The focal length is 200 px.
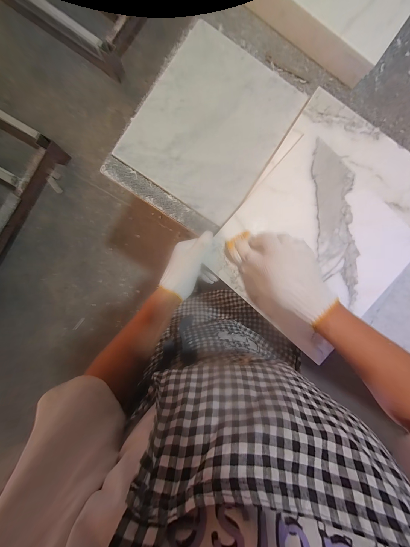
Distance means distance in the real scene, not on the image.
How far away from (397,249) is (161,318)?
455mm

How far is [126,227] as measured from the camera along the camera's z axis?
1.111 metres

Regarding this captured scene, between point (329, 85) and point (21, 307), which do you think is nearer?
point (329, 85)

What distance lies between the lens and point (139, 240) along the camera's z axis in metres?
1.170

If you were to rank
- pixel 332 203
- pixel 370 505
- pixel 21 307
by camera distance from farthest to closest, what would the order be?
pixel 21 307, pixel 332 203, pixel 370 505

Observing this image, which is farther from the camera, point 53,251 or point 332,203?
point 53,251

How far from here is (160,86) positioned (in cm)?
36.7

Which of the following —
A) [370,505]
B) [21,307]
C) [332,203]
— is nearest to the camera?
[370,505]

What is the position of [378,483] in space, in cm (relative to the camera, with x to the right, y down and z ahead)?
(12.5, 15.2, 14.1)

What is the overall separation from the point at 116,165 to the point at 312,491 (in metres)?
0.494

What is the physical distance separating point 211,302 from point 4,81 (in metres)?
1.578

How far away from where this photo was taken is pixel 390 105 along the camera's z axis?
1.293ft

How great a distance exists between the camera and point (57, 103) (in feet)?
3.389

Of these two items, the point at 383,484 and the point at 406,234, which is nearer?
the point at 383,484

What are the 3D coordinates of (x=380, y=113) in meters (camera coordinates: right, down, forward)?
(0.351, -0.322, 0.393)

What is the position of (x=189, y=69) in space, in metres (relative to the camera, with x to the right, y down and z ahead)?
(-0.029, -0.380, 0.365)

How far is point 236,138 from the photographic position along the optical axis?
0.376m

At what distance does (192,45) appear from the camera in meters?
0.367

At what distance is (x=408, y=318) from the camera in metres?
0.394

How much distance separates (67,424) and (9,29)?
1954 millimetres

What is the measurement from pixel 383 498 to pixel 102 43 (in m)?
1.646

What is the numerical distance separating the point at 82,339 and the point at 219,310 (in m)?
1.042

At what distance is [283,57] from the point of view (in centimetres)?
37.7
